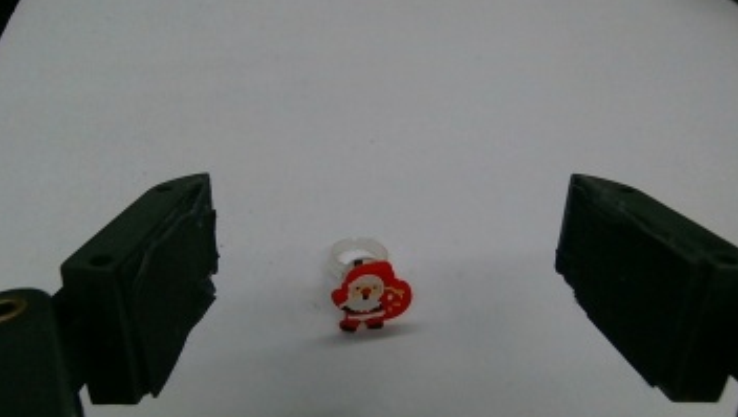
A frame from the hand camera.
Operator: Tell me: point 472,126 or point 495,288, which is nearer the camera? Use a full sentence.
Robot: Between point 472,126 and point 495,288, the one more in the foreground is point 495,288.
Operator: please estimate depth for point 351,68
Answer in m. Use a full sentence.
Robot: The distance between the lens and point 351,68 is 0.239 m.
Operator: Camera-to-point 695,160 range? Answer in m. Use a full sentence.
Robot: The camera's distance to point 695,160 comes out to 0.218 m.
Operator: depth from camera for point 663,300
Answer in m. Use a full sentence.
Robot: Point 663,300 sits 0.076 m from the camera.
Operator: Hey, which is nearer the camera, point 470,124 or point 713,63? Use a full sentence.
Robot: Of point 470,124 and point 713,63, nearest the camera position is point 470,124.
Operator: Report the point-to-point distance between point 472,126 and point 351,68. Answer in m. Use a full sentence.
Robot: The real-world distance between point 472,126 and point 351,68 is approximately 0.072 m.
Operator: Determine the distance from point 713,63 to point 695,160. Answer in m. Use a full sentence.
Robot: Point 695,160 lies at a distance from point 713,63 of about 0.098 m.
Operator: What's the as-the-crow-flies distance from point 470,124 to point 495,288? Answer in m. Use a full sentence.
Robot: The vector from point 470,124 to point 495,288 has a length of 0.088 m.
